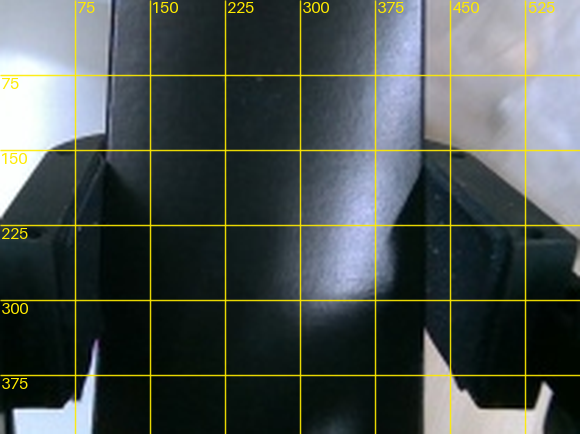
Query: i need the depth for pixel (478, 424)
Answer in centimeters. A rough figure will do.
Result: 28cm
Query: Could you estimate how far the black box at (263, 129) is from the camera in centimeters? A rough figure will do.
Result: 10cm
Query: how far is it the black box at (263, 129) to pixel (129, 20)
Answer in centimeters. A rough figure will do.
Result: 3cm
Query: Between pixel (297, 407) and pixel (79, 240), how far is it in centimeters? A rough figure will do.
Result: 4cm
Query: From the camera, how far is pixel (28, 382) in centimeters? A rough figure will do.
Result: 8cm
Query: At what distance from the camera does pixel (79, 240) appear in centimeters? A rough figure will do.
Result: 8cm
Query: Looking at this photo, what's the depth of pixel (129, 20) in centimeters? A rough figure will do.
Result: 10cm
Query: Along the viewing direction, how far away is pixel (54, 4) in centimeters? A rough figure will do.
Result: 25cm
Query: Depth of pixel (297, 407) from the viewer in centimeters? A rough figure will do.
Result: 9cm
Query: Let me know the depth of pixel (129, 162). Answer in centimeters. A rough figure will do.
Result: 10cm
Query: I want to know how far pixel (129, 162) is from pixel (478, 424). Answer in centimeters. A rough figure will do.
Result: 23cm
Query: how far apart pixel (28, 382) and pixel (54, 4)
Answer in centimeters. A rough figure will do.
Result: 22cm
